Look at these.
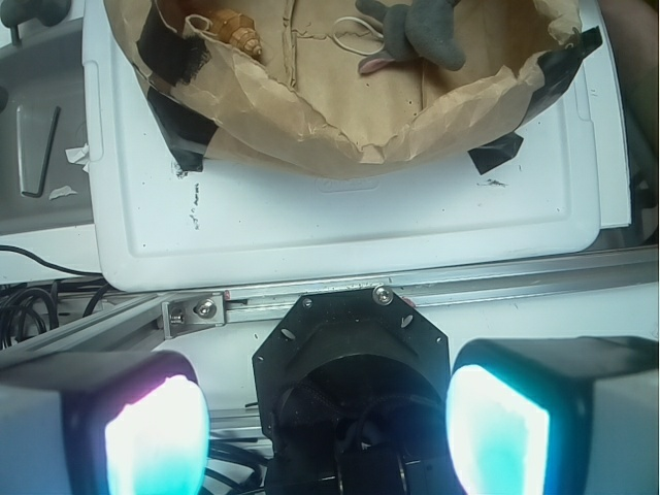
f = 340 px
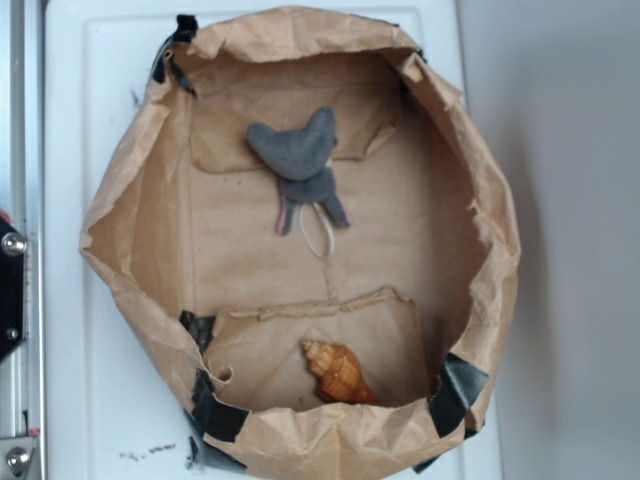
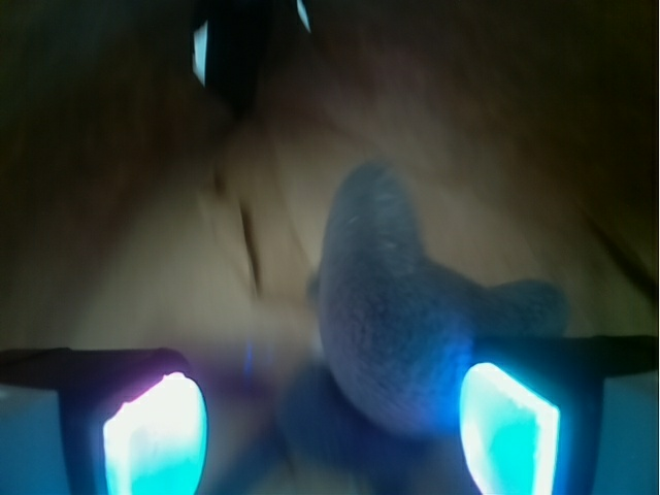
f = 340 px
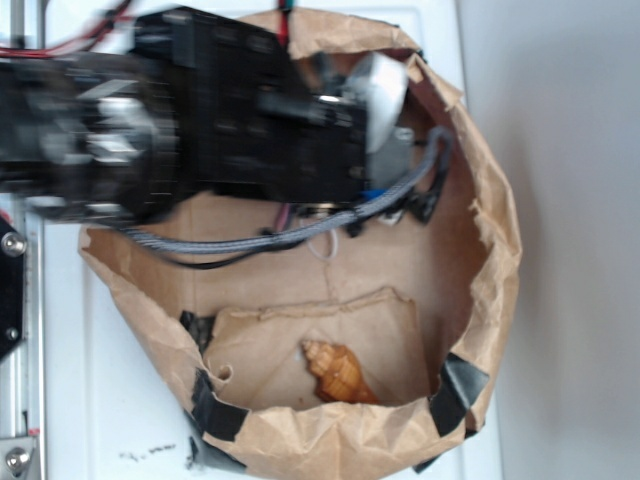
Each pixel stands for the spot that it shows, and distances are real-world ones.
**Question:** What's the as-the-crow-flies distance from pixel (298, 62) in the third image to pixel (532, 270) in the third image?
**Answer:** 0.094 m.

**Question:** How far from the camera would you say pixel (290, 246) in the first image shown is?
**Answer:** 0.260 m.

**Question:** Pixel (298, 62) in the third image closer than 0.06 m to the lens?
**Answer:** No.

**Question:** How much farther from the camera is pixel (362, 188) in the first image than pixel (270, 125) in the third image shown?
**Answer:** 0.158 m.

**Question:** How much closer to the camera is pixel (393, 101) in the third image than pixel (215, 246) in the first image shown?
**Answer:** 0.151 m.

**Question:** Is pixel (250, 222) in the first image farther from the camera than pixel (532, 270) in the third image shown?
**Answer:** Yes.

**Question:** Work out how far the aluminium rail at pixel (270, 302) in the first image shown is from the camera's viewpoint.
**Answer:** 0.257 m.

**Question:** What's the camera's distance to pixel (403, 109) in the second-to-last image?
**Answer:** 0.105 m.

